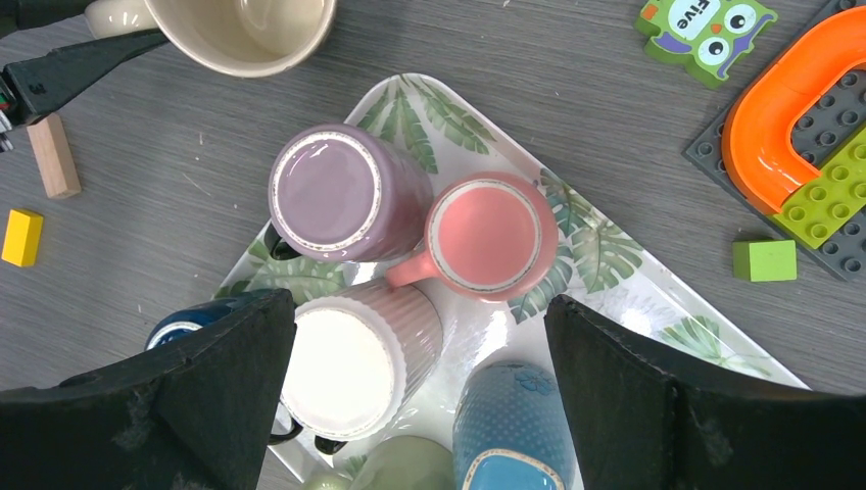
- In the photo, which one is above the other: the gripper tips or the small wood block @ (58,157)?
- In the photo, the small wood block @ (58,157) is above the gripper tips.
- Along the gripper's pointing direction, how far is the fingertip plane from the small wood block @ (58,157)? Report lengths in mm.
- 238 millimetres from the fingertips.
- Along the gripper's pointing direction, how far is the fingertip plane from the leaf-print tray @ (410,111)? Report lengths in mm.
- 212 millimetres from the fingertips.
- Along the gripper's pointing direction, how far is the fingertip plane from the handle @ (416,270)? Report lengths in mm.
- 68 millimetres from the fingertips.
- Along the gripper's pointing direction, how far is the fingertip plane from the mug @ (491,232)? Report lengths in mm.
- 66 millimetres from the fingertips.
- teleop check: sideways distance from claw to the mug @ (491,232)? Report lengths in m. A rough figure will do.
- 0.04 metres right, more or less.
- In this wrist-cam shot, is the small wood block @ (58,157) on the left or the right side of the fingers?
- Should be left.
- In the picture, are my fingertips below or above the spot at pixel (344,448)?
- The fingertips appear above the spot at pixel (344,448) in the picture.
